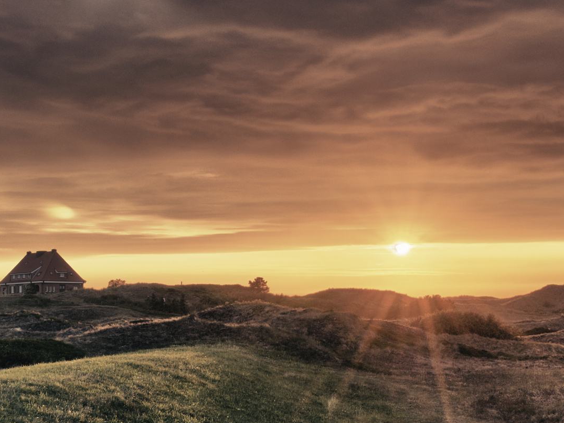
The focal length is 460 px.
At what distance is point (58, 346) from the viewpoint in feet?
113

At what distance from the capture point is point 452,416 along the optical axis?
28.2m

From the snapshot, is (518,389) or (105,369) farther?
(518,389)

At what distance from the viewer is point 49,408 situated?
13898mm

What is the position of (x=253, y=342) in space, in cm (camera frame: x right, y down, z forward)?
(-287, 1280, 4351)

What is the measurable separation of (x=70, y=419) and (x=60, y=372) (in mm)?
6208

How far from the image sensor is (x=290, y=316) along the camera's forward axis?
180ft

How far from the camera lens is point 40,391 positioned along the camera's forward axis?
15301 mm

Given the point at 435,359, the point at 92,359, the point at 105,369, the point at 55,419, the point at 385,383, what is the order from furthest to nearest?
1. the point at 435,359
2. the point at 385,383
3. the point at 92,359
4. the point at 105,369
5. the point at 55,419

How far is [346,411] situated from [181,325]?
25.4m

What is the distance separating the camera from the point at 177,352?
31.5m

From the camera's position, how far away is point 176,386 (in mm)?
20336

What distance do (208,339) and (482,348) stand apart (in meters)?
32.0

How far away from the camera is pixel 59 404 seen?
14477 millimetres

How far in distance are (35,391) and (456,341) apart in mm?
49403

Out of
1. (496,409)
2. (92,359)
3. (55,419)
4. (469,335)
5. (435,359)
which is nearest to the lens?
(55,419)

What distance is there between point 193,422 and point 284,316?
38.9 metres

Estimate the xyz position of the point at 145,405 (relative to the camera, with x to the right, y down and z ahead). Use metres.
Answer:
(-5.22, 7.44, 16.65)

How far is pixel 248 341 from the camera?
43501 millimetres

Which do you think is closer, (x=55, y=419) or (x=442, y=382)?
(x=55, y=419)

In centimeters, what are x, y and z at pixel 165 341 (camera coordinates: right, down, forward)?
(-1102, 1238, 4153)

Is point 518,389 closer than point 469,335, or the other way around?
point 518,389

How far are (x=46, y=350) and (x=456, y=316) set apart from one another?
52254mm
